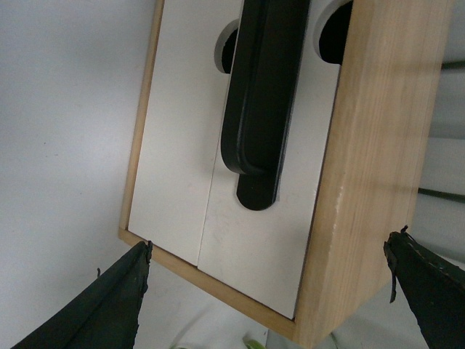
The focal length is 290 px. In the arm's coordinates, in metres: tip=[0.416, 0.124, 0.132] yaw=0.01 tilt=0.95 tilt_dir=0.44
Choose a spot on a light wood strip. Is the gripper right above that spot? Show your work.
Light wood strip: pixel (396, 40)
Spot straight below the gripper: (35, 173)
Offset right in the image ≈ 0.136 m
Offset up in the image ≈ 0.095 m
Image right, in the arm's axes = (cos(yaw), sin(yaw)) = (cos(0.01), sin(0.01)) = (1.000, 0.010)
Image up, in the arm's axes = (-sin(yaw), cos(yaw)) = (-0.010, 1.000)
Move = offset right × image right + offset up × image up = 0.136 × (1.000, 0.010) + 0.095 × (-0.010, 1.000) = (0.135, 0.096) m
Target = tip + move = (0.416, 0.124) + (0.135, 0.096) = (0.551, 0.220) m
Distance to move = √(0.135² + 0.096²) = 0.166 m
Lined up (within 0.02 m)? 0.166 ≥ 0.02, so no
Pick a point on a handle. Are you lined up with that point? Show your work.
Handle: pixel (272, 28)
Spot straight below the gripper: (35, 173)
Offset right in the image ≈ 0.063 m
Offset up in the image ≈ 0.091 m
Image right, in the arm's axes = (cos(yaw), sin(yaw)) = (cos(0.01), sin(0.01)) = (1.000, 0.010)
Image up, in the arm's axes = (-sin(yaw), cos(yaw)) = (-0.010, 1.000)
Move = offset right × image right + offset up × image up = 0.063 × (1.000, 0.010) + 0.091 × (-0.010, 1.000) = (0.062, 0.092) m
Target = tip + move = (0.416, 0.124) + (0.062, 0.092) = (0.478, 0.216) m
Distance to move = √(0.062² + 0.092²) = 0.111 m
Lined up (within 0.02 m)? 0.111 ≥ 0.02, so no
